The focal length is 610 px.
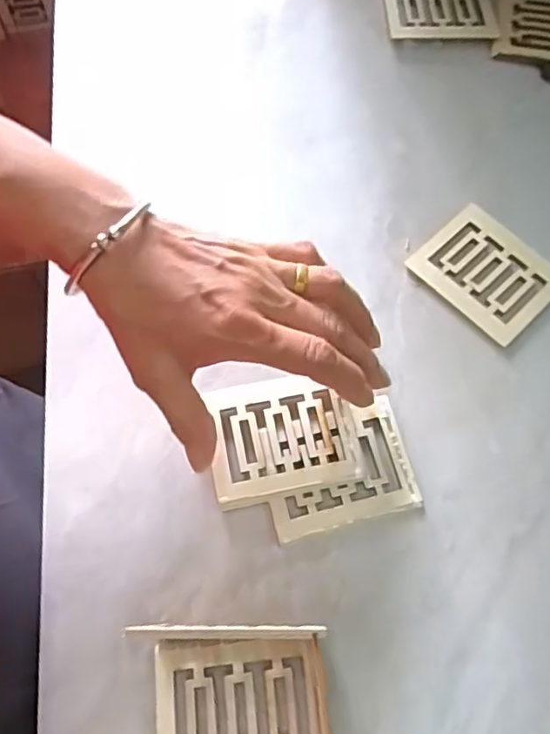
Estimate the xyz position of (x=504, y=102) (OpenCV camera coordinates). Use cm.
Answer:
(16.2, -18.6, 43.2)

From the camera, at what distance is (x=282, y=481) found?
1.054ft

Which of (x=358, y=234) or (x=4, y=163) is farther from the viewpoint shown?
(x=358, y=234)

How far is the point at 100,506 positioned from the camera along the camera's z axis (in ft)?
1.07

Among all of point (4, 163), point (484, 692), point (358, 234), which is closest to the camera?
point (4, 163)

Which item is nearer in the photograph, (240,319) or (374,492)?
(240,319)

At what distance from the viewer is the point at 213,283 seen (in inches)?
10.84

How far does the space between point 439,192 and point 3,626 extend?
36.1 cm

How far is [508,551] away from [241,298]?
19.2cm

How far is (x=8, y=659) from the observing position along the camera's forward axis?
0.29 meters

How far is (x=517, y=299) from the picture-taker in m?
0.37

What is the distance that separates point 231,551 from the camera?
0.32 metres

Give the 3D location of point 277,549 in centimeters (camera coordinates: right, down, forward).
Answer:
(0.1, 9.7, 31.7)

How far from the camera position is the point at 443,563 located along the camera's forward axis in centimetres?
31.1

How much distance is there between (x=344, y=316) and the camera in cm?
30.4

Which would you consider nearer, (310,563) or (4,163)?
(4,163)

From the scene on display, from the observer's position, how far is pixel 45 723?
0.931 feet

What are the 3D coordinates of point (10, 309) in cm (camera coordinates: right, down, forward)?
(-29.3, -6.3, 68.2)

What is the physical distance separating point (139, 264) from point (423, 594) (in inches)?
8.45

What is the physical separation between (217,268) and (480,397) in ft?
0.57

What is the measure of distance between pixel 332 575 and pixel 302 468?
2.28 inches

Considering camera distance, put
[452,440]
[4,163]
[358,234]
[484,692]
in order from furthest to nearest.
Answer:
[358,234]
[452,440]
[484,692]
[4,163]

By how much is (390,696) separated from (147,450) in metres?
0.18
